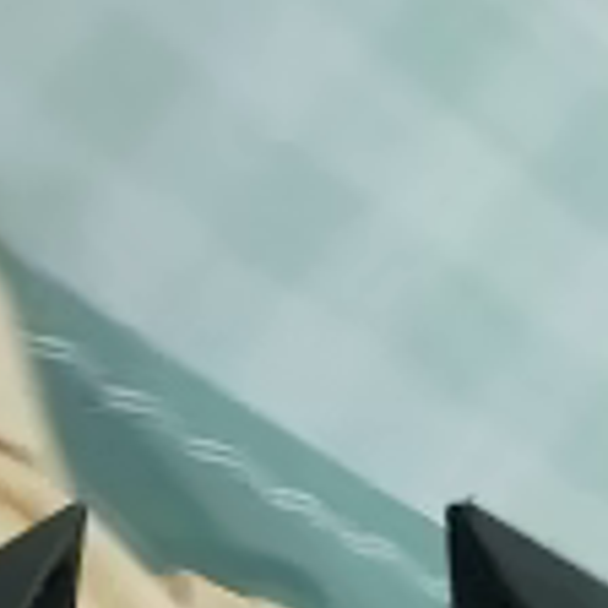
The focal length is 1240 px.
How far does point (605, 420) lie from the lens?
1.504ft

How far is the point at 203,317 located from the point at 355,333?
0.05 metres

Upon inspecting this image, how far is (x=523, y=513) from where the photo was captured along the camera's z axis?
456 mm

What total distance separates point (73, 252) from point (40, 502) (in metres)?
0.08

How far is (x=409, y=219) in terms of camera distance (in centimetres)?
43.1

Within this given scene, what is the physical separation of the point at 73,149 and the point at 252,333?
86mm

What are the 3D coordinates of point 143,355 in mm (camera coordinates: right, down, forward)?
(-54, 17, 416)

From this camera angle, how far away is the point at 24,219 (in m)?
0.40

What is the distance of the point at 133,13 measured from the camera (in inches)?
15.90

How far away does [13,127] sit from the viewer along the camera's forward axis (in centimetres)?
40.0

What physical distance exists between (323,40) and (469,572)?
269mm

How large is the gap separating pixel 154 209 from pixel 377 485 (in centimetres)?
12.6

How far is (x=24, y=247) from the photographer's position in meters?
0.40

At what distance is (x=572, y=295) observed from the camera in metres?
0.45

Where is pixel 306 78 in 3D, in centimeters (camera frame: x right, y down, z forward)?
(0.1, -7.6, 41.7)

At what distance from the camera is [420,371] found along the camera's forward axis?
1.441 ft

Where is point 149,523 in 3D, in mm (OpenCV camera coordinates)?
(-53, 75, 423)

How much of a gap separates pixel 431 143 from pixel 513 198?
0.04 m
